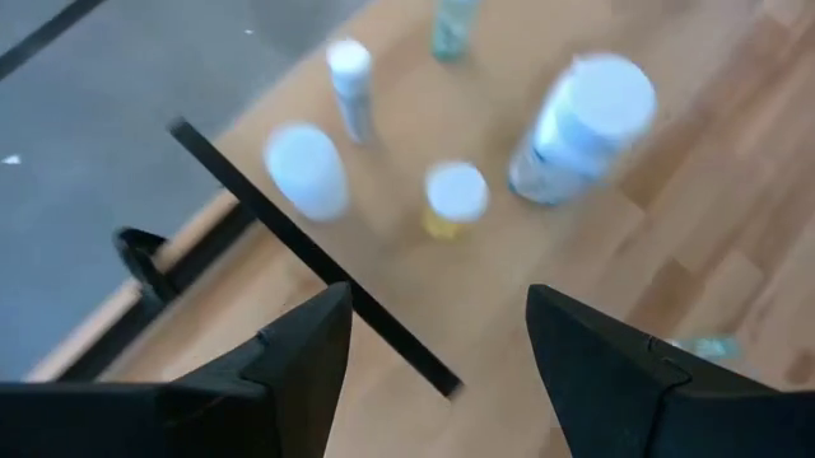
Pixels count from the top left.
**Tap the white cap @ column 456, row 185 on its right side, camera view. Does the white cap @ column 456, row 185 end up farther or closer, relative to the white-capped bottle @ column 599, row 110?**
Farther

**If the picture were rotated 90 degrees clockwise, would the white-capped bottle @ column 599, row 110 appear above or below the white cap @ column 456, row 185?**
Below

